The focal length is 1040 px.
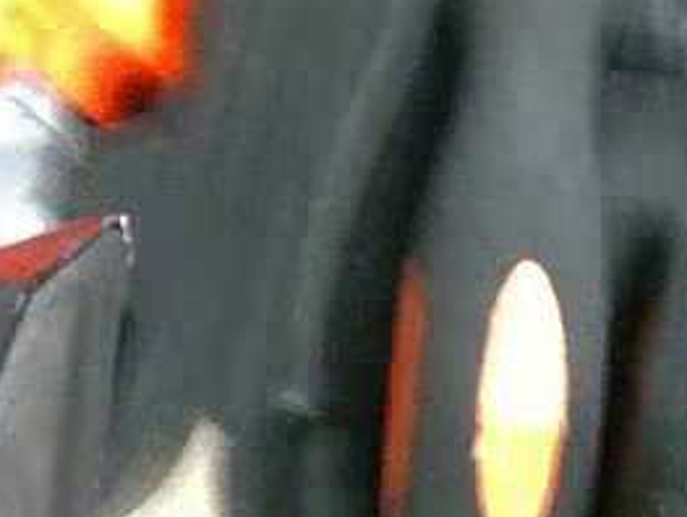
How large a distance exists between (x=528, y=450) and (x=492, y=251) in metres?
0.022

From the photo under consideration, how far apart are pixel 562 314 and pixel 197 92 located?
5.6 cm

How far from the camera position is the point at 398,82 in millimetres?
123

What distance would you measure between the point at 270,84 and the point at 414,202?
2.3 cm

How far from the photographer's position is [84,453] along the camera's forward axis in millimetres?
118

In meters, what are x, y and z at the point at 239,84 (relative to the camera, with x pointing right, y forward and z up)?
(-0.013, 0.127, 0.022)

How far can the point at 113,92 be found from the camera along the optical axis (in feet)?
0.455

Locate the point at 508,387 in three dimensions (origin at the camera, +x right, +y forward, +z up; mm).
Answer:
(17, 108, -14)

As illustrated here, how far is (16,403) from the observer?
0.081 m

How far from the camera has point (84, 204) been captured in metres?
0.131

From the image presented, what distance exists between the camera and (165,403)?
0.124 metres

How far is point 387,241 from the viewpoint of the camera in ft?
0.405

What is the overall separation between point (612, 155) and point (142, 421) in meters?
0.065

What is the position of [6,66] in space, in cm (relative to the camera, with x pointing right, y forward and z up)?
(-4.6, 13.8, 2.6)

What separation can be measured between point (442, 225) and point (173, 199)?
0.034 m

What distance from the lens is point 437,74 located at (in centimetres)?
12.4

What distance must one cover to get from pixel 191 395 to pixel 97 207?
2.7 centimetres

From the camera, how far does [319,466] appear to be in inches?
4.79
